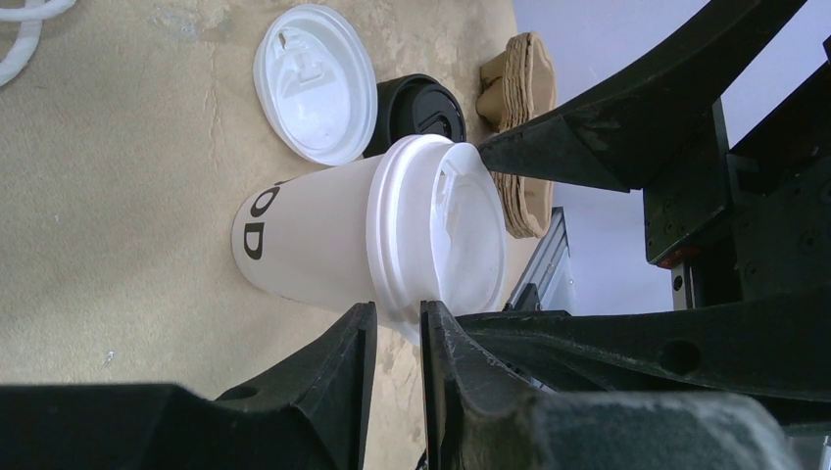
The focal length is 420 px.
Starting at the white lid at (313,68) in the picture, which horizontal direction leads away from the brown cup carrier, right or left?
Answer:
Left.
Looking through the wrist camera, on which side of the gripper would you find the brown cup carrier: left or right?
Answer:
Right.
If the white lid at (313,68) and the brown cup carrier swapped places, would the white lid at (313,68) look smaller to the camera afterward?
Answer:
Yes.
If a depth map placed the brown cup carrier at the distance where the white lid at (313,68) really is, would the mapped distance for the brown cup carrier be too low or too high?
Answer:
Too low.
